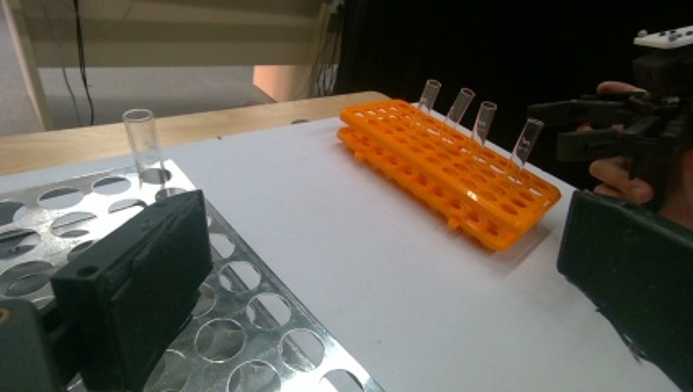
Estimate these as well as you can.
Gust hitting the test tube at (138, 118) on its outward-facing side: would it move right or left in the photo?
right
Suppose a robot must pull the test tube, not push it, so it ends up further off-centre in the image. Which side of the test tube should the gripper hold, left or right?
left
